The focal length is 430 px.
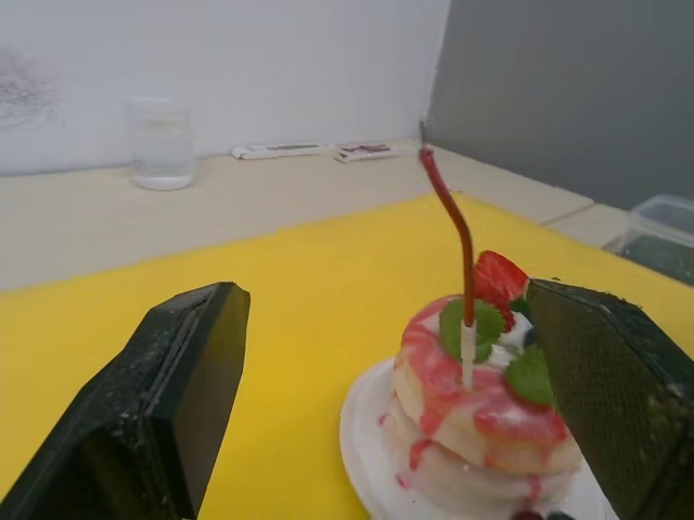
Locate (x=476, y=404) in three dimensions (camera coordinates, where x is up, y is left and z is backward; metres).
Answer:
(-0.051, -0.046, -0.150)

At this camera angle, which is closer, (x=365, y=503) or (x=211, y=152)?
(x=365, y=503)

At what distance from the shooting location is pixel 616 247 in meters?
0.494

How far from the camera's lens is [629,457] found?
66 mm

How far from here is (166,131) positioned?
469mm

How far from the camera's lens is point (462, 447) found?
0.153 m

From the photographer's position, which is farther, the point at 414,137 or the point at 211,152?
the point at 414,137

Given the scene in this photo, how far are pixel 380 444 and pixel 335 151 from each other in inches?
22.86

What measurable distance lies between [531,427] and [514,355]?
2.5 cm

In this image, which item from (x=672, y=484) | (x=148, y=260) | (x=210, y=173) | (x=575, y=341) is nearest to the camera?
(x=672, y=484)

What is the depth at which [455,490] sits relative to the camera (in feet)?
0.526

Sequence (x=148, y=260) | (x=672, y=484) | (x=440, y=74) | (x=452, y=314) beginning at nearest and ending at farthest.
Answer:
(x=672, y=484), (x=452, y=314), (x=148, y=260), (x=440, y=74)

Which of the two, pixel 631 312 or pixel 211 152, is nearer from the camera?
pixel 631 312

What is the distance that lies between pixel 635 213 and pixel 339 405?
1.299ft

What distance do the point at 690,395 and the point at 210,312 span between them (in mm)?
74

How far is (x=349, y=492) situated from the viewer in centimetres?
18.9

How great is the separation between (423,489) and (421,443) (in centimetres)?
1.9

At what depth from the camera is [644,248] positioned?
0.447 m

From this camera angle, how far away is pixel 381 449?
18.8cm

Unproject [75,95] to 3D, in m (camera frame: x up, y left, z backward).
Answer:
(0.192, 0.316, -0.499)

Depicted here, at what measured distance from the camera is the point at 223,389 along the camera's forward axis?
8.0cm

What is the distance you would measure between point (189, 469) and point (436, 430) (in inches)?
4.56

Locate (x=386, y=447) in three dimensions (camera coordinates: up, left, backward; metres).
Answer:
(-0.082, -0.018, -0.185)
